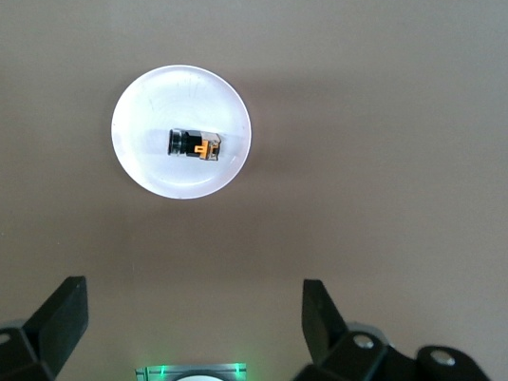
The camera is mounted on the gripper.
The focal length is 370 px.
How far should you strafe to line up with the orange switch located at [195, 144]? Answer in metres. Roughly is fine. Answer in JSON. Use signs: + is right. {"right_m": -0.02}
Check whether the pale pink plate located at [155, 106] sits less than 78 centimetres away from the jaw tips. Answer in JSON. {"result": true}
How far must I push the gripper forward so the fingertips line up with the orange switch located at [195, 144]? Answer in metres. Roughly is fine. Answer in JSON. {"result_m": 0.31}
